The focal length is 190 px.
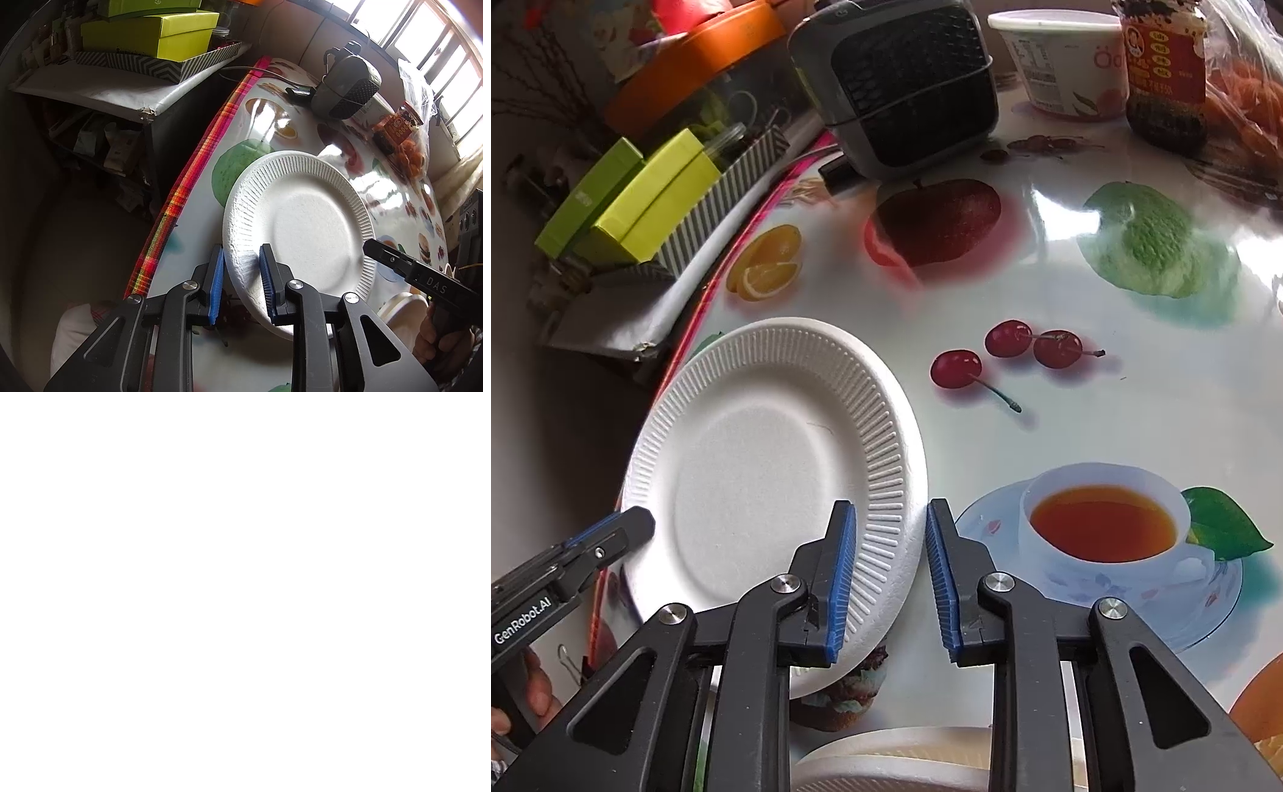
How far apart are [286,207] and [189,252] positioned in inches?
3.46

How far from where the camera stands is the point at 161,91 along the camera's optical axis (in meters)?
0.20

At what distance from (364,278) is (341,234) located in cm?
5.4

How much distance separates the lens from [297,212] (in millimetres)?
158

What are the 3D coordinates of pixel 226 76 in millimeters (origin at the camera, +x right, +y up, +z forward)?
(-32, 300, 365)

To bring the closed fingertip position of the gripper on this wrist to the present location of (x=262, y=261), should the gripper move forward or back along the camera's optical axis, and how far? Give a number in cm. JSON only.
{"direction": "back", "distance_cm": 2.6}

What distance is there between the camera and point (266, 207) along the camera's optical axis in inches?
5.77

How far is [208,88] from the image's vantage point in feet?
1.10

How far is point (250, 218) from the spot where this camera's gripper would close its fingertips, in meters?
0.03

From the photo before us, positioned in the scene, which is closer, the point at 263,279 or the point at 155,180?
the point at 263,279

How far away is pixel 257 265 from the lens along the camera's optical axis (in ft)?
0.40

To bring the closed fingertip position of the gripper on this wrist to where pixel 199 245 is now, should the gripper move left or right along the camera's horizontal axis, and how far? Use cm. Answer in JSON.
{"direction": "left", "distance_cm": 3.0}

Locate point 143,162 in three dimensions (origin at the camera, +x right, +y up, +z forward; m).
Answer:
(-0.244, 0.102, 0.412)

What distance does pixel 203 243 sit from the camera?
13.2 centimetres

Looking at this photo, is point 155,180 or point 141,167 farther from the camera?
point 141,167

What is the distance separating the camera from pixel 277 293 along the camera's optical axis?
0.242 feet

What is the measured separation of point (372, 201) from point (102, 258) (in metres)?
0.86

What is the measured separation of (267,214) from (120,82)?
0.28 meters

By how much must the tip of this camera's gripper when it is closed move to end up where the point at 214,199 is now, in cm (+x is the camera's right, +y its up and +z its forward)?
(-2.1, 3.7, 1.8)

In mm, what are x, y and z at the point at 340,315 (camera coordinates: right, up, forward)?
(45, -50, 62)

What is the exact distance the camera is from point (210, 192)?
0.15 meters

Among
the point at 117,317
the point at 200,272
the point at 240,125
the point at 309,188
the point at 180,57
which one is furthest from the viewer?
the point at 180,57

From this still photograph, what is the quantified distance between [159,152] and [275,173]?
0.792 ft

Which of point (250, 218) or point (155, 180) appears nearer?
point (250, 218)

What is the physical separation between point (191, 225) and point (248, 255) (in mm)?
48

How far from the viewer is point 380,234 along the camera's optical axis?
19.5cm

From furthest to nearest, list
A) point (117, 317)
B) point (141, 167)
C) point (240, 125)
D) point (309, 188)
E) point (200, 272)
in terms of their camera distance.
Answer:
point (141, 167) → point (240, 125) → point (309, 188) → point (200, 272) → point (117, 317)
